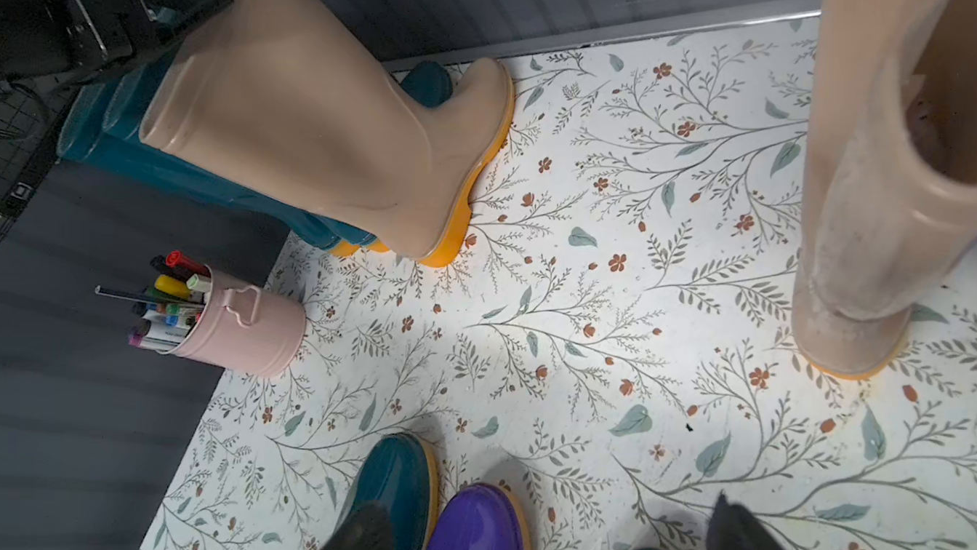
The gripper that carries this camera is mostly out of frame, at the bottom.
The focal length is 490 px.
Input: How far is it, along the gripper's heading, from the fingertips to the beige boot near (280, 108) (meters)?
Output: About 0.311 meters
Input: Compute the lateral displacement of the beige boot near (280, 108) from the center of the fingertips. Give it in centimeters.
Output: 21.1 centimeters left
